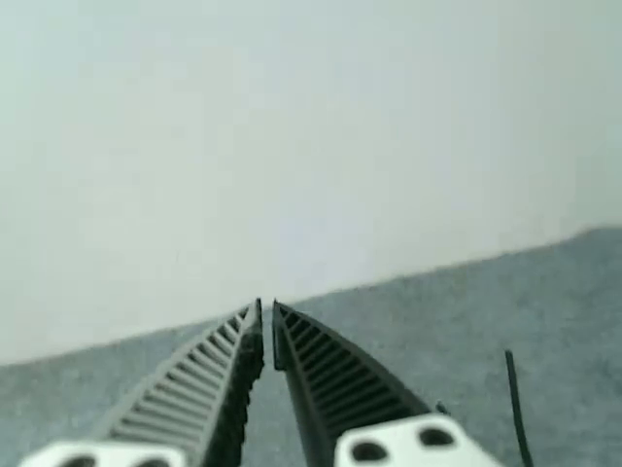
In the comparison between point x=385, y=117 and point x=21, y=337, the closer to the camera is point x=385, y=117.
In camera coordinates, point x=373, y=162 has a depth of 0.461 m.
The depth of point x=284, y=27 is 0.399 m.
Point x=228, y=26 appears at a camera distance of 0.395 m.
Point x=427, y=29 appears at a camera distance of 0.408 m.
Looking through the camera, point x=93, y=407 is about 0.436 m away.
